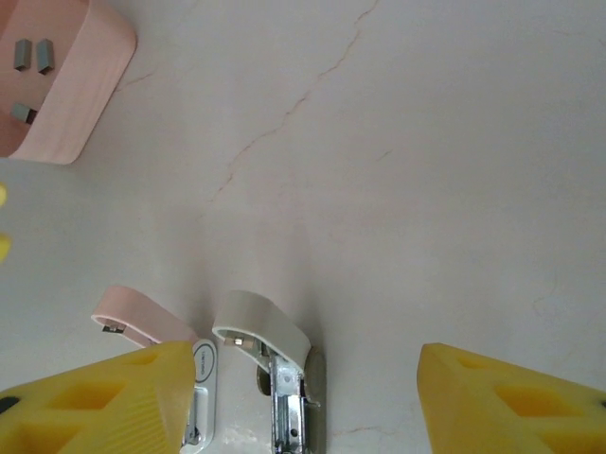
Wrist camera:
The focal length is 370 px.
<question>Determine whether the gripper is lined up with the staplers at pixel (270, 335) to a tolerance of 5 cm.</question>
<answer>Yes</answer>
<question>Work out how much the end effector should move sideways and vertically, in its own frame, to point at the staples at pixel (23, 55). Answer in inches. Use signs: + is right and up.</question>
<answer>[-9.6, 2.4]</answer>
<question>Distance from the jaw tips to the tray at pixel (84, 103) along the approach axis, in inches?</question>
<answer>8.6</answer>
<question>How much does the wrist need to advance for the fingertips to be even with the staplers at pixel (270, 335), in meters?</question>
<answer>0.038</answer>
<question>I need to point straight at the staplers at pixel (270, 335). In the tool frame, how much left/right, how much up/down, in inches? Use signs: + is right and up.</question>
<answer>[-0.5, -1.1]</answer>
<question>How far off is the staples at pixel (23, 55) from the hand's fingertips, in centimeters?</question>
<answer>37.5</answer>
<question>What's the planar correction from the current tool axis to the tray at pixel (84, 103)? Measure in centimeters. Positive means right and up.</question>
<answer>[-16.6, 3.1]</answer>
